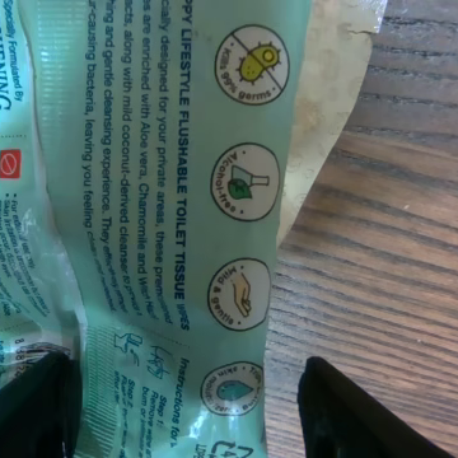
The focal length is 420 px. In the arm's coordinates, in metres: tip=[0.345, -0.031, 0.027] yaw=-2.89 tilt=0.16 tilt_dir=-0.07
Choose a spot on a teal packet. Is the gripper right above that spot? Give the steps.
Teal packet: pixel (103, 107)
Spot straight below the gripper: (181, 375)
Error right in the picture: about -0.010 m
Error up in the picture: about 0.061 m
Picture right, in the arm's axes = (cos(yaw), sin(yaw)) = (cos(-2.89), sin(-2.89)) = (-0.969, -0.249)
Picture up, in the arm's axes = (-sin(yaw), cos(yaw)) = (0.249, -0.969)
Move = error right * picture right + error up * picture up = -0.010 * (-0.969, -0.249) + 0.061 * (0.249, -0.969) = (0.025, -0.057) m
New position = tip + move = (0.345, -0.031) + (0.025, -0.057) = (0.370, -0.088) m
Length of the move = sqrt(0.025^2 + (-0.057)^2) = 0.062 m
Lined up (within 0.02 m)? 0.062 >= 0.02, so no
